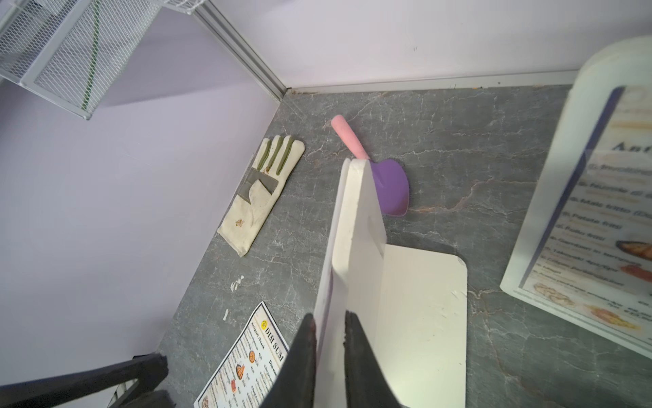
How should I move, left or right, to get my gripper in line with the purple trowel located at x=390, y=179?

Right

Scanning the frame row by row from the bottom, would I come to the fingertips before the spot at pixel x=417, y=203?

Yes

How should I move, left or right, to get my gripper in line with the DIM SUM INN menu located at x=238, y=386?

Left

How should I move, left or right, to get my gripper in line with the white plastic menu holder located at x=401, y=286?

Right

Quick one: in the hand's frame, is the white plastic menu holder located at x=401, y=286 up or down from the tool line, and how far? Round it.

13cm down

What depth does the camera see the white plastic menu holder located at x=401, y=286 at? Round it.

28cm

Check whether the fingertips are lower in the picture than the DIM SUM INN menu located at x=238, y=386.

No

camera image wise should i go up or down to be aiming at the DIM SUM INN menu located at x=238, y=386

Down

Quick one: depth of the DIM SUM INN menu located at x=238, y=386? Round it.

36cm

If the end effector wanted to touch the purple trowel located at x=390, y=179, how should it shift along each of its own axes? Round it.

9cm right, 4cm down, 25cm forward

